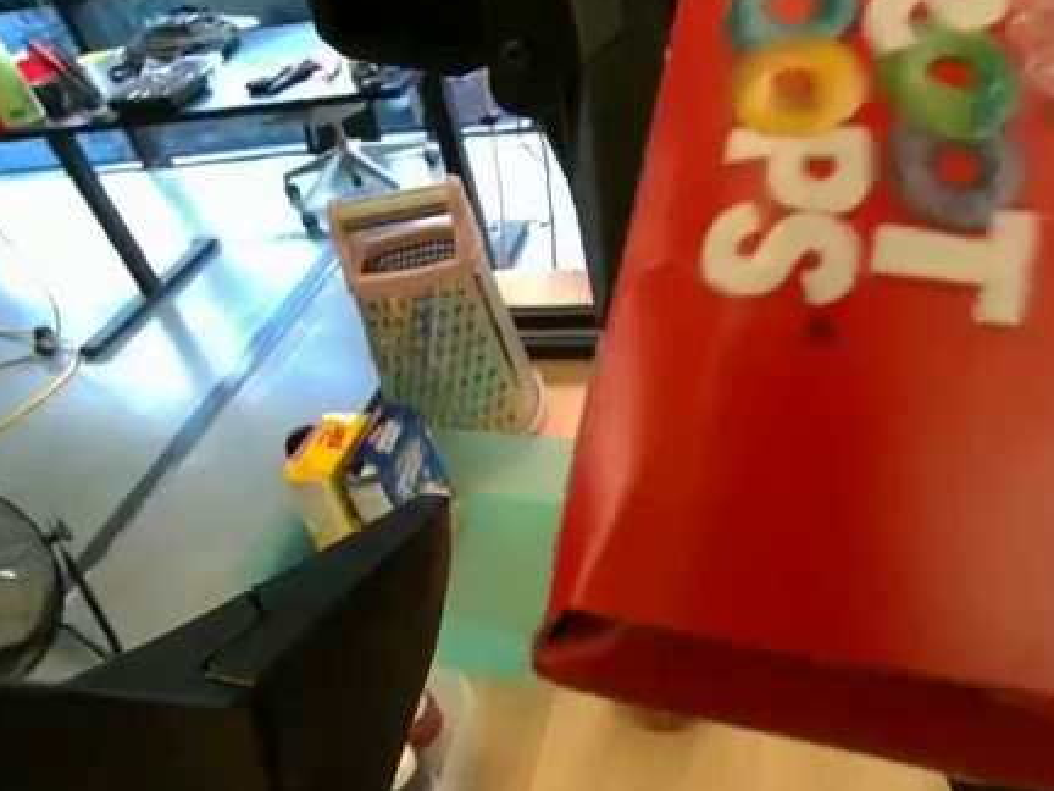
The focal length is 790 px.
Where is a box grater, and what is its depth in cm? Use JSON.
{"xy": [447, 352], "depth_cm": 69.7}
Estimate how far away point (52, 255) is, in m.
3.35
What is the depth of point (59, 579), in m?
1.57
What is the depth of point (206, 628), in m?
0.07
